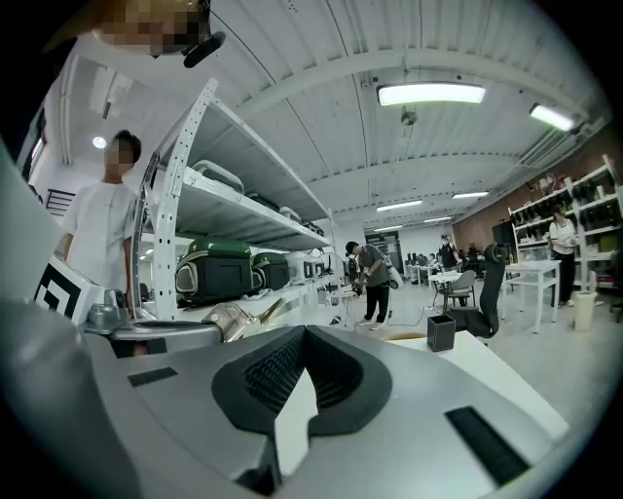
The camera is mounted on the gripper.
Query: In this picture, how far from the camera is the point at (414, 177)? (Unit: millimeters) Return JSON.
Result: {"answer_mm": 2539}
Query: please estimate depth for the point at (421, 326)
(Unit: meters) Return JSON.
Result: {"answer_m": 1.788}
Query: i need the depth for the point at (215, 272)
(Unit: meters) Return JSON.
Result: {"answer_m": 0.498}
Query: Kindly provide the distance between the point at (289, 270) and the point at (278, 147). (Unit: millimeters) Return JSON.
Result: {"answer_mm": 1717}
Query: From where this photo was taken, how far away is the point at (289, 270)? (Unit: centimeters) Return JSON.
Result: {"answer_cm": 112.2}
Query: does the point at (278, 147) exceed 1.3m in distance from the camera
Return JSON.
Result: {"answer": true}
